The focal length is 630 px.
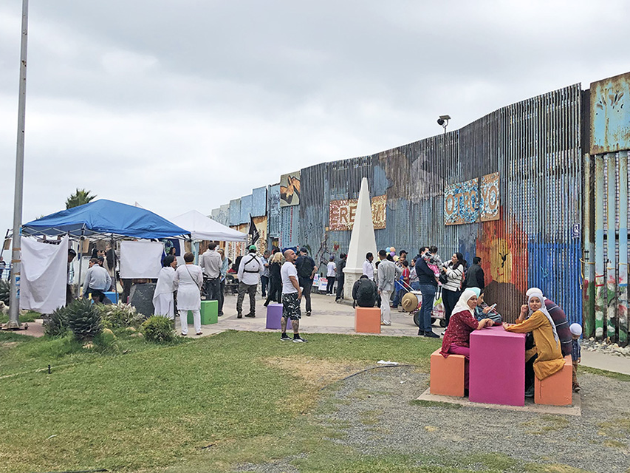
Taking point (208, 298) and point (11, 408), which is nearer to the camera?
point (11, 408)

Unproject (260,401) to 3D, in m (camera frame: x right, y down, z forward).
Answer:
(-0.59, 1.78, 6.76)

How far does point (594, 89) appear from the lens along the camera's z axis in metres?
12.2

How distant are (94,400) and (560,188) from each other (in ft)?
33.6

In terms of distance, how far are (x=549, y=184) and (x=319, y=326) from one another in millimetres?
5853

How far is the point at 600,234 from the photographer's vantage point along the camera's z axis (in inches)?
470

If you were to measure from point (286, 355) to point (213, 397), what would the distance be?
3000 millimetres

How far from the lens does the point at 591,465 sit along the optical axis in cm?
482

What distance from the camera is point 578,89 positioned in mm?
12705

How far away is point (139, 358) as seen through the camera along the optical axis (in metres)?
9.39

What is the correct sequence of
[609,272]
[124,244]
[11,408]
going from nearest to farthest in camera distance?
[11,408]
[609,272]
[124,244]

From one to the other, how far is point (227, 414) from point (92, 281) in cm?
851

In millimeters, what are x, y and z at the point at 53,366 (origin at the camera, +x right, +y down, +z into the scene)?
(-3663, 1826, 8790)

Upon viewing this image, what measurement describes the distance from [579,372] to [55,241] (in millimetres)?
13189

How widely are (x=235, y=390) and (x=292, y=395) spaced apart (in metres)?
0.69

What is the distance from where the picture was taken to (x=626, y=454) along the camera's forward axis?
5.14m

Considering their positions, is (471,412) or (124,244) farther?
(124,244)

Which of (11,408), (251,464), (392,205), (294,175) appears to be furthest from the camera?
(294,175)

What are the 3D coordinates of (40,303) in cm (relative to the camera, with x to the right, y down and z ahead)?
(-566, 138, 1294)

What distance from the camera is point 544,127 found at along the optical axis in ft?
44.9

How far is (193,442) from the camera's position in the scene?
529cm

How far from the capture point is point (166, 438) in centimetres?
537

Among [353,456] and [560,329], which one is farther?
[560,329]
